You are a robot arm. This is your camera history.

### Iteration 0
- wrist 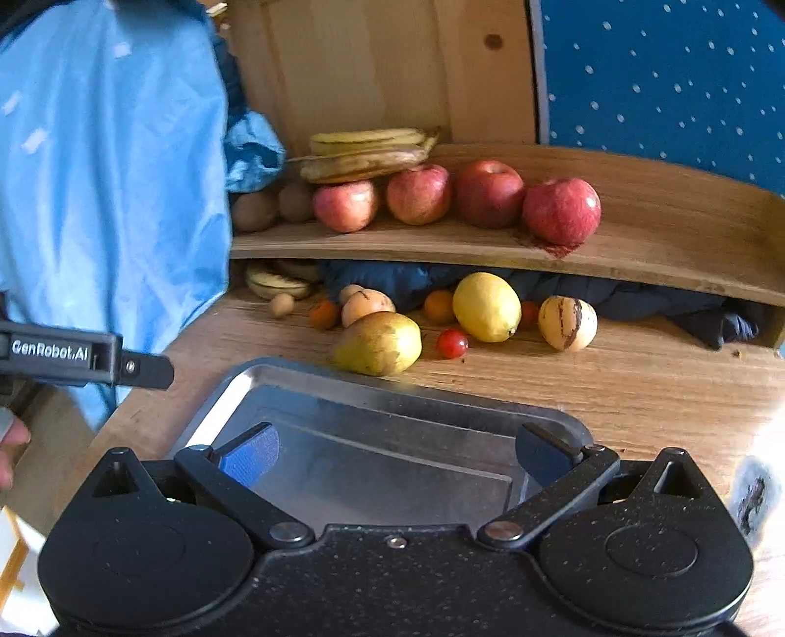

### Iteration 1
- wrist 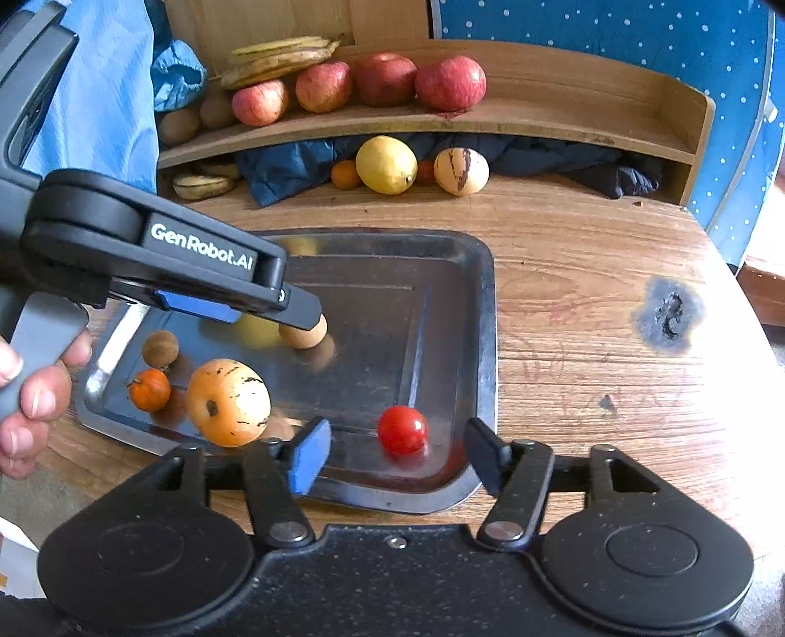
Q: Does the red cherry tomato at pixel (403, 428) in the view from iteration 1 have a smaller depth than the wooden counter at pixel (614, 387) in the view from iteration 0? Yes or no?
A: yes
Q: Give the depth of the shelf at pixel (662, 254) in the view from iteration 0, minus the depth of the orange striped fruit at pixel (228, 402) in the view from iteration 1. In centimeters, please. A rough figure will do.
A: 10
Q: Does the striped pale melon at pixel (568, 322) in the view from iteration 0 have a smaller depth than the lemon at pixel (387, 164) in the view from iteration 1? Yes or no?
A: yes
